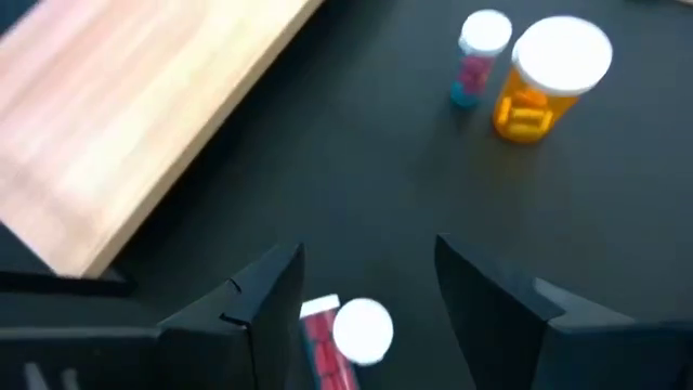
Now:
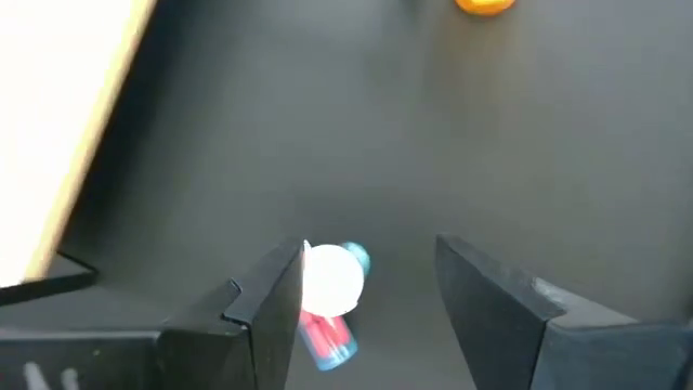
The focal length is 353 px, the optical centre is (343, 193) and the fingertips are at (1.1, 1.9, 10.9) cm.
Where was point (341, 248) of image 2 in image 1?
[371, 301]
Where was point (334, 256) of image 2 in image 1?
[364, 308]
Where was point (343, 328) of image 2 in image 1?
[354, 385]
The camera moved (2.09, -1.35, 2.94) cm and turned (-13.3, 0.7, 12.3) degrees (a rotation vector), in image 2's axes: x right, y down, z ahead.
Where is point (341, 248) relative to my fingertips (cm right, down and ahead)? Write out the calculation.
In image 1: (371, 301)
Lens distortion: small
Corrected for the turn = (371, 301) rotated by (13.3, -0.7, -12.3) degrees = (379, 209)
Parallax in y = 209 - 248 = -39 px
Pixels from centre = 209 - 193 = 16 px
Depth = (focal length × move down - pixels from centre × move ahead) / parallax = (353 × (-1.35) - 16 × 2.94) / (-39) = (-476.55 - 47.04) / (-39) = -523.59 / (-39) = 13.4 cm
Right of the camera = (x - centre x) × depth / focal length = (341 - 343) × 13.4 / 353 = -0.1 cm
Down from the camera = (y - centre y) × depth / focal length = (248 - 193) × 13.4 / 353 = 2.1 cm
Offset = (right, down, depth) - fingertips = (-0.1, 2.1, 13.4) - (1.1, 1.9, 10.9) = (-1.2, 0.2, 2.5) cm
Between the fingers? no
